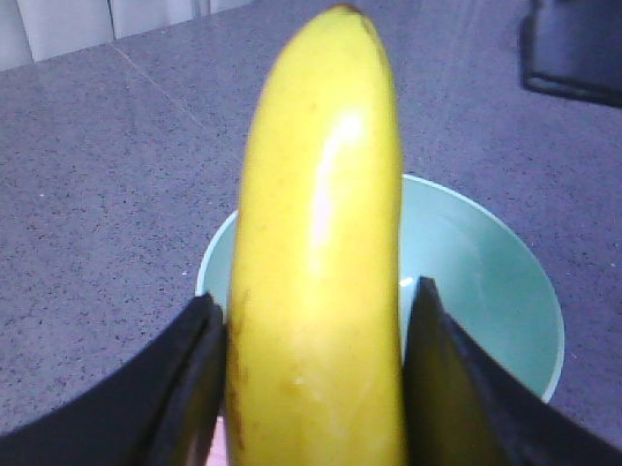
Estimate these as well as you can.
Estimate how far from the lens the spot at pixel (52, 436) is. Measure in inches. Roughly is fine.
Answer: Somewhere near 3 inches.
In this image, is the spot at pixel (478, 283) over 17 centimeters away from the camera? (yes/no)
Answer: Yes.
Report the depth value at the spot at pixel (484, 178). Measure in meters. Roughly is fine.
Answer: Somewhere near 0.53 meters.
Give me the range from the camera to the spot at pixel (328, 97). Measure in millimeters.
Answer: I'd estimate 111 millimeters.
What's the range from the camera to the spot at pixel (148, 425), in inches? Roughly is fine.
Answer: The spot at pixel (148, 425) sits about 3 inches away.
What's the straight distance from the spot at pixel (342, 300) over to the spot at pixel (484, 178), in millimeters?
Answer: Approximately 461 millimeters.
